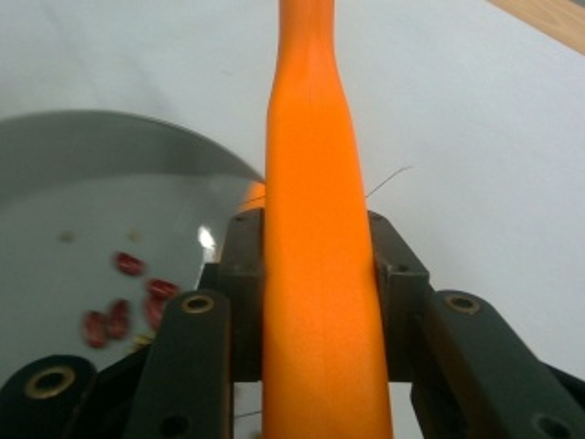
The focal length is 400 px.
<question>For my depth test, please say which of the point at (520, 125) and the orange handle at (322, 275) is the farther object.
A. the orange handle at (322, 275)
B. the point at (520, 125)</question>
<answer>B</answer>
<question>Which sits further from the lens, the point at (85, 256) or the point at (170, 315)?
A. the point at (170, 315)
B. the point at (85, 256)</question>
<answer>B</answer>
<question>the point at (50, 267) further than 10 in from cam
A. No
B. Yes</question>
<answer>A</answer>
